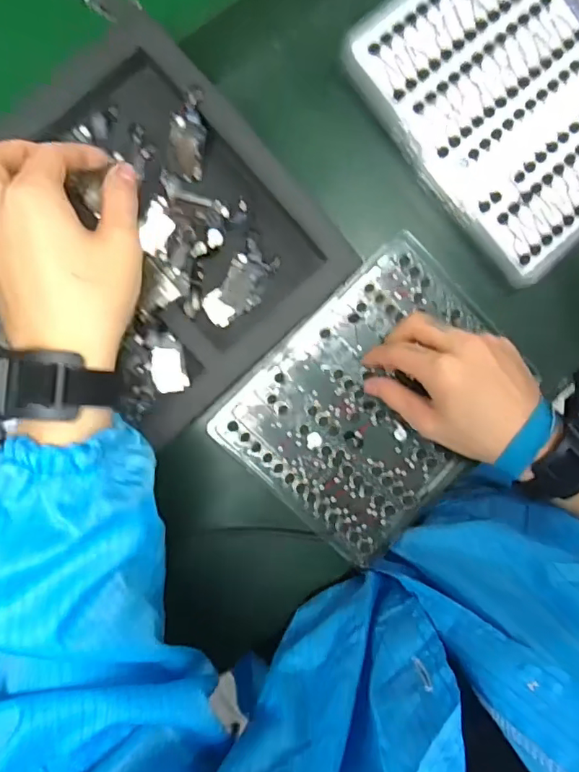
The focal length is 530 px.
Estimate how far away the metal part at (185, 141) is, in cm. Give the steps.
Edges: (194, 89), (185, 182)
Actual size ≈ 6.4 cm
Size in pixels = √((194 - 185)² + (182 - 89)²) = 93 px
Depth = focal length × actual size / size in pixels = 530 × 6.4 / 93 = 36.5 cm
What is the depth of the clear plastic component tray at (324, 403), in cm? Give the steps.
Edges: (472, 304), (280, 500)
Actual size ≈ 21.8 cm
Size in pixels = √((472 - 280)² + (500 - 304)²) = 274 px
Depth = focal length × actual size / size in pixels = 530 × 21.8 / 274 = 42.2 cm
